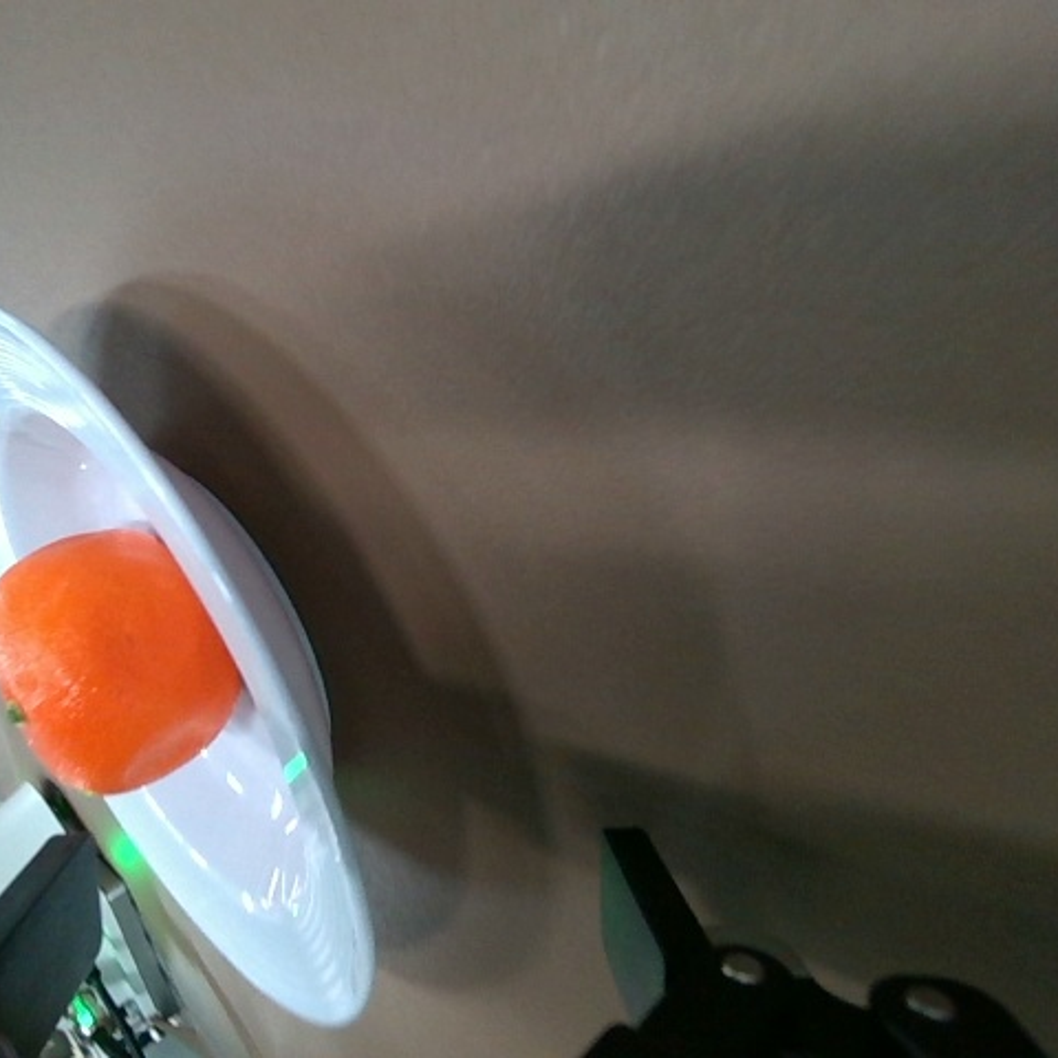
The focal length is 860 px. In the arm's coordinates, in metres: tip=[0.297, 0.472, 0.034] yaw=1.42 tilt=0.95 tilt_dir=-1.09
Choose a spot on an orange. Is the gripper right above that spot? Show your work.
Orange: at (117, 673)
Spot straight below the gripper: (352, 842)
Offset right in the picture ≈ -0.077 m
Offset up in the picture ≈ -0.004 m
Picture right, in the arm's axes = (cos(yaw), sin(yaw)) = (cos(1.42), sin(1.42)) = (0.150, 0.989)
Picture up, in the arm's axes = (-sin(yaw), cos(yaw)) = (-0.989, 0.150)
Move = offset right * picture right + offset up * picture up = -0.077 * (0.150, 0.989) + (-0.004) * (-0.989, 0.150) = (-0.008, -0.077) m
New position = tip + move = (0.297, 0.472) + (-0.008, -0.077) = (0.289, 0.395) m
Length of the move = sqrt((-0.008)^2 + (-0.077)^2) = 0.077 m
Lined up (within 0.02 m)? 0.077 >= 0.02, so no
